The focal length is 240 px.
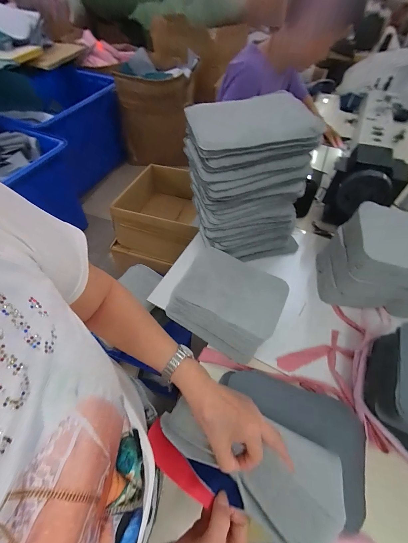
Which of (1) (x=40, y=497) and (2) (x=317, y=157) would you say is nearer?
(1) (x=40, y=497)

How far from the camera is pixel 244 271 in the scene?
57.1cm

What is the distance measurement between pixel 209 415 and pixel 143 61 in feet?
8.06

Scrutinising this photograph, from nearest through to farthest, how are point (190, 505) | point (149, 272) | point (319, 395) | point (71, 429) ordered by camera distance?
point (71, 429)
point (190, 505)
point (319, 395)
point (149, 272)

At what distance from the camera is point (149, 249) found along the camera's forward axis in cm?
94.1

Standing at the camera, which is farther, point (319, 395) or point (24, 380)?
point (319, 395)

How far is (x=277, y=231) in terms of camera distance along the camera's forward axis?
0.62 m

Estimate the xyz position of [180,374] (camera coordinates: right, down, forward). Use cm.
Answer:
(-3.0, 13.1, 30.5)

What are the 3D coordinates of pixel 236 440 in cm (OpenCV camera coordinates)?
(3.8, 19.9, 28.0)

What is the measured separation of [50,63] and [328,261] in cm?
237.2

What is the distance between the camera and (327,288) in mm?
567

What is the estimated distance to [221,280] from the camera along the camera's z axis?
56.8 cm

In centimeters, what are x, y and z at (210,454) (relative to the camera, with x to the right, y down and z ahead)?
(0.8, 23.6, 30.6)

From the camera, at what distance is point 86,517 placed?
14.3 cm

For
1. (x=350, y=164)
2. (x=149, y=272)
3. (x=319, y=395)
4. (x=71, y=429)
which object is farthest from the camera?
(x=149, y=272)

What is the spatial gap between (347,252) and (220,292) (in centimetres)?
29.2

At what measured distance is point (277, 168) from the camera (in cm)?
45.7

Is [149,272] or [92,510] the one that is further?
[149,272]

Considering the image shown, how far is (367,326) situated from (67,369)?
2.093 ft

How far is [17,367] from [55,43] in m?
2.54

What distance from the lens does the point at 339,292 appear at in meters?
0.55

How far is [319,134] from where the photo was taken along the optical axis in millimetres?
403

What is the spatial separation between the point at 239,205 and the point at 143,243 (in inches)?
20.86
